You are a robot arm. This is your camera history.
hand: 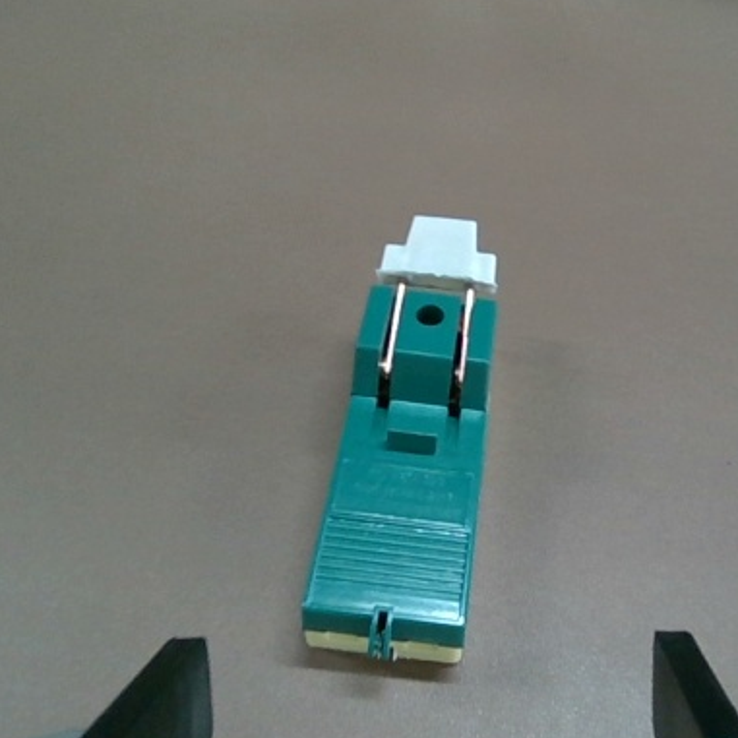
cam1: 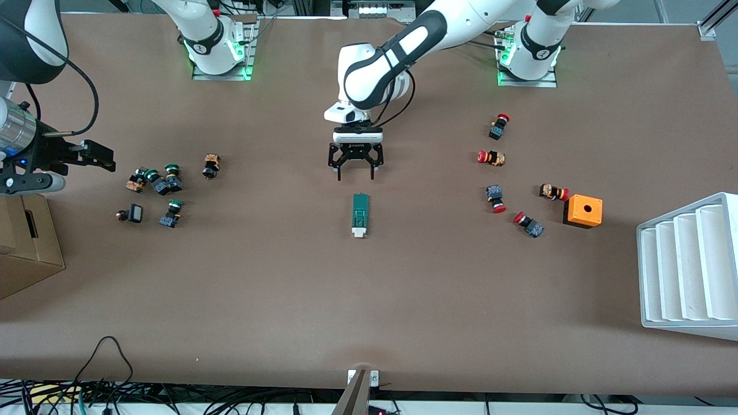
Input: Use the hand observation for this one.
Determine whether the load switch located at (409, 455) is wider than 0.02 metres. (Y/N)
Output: Y
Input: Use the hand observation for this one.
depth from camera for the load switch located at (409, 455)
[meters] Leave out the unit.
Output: 0.219
